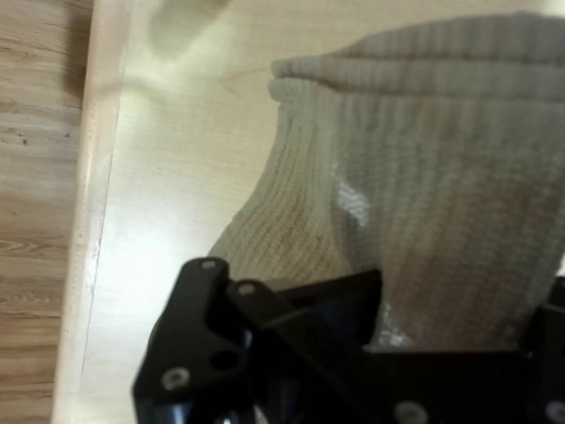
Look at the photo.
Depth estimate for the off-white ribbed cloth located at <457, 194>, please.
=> 121 millimetres
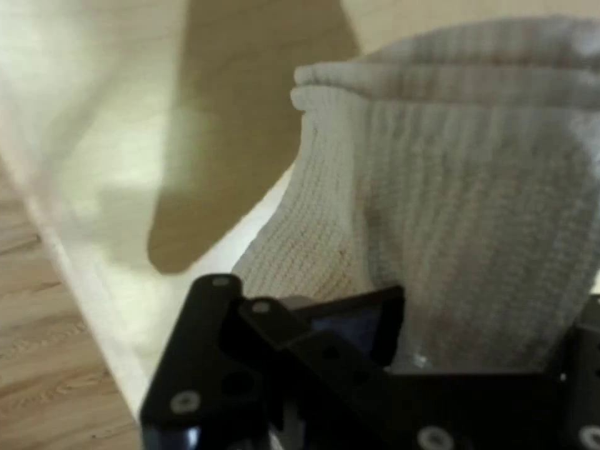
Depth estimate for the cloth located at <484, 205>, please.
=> 119 millimetres
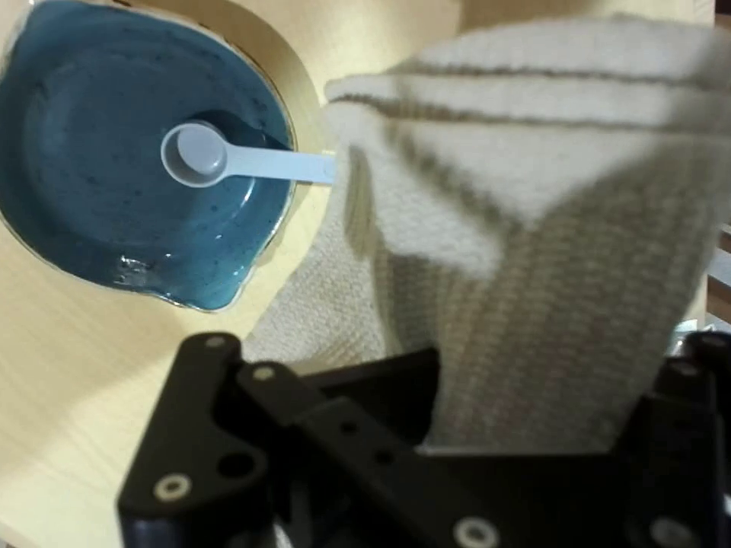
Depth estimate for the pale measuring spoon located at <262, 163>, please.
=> 365 millimetres
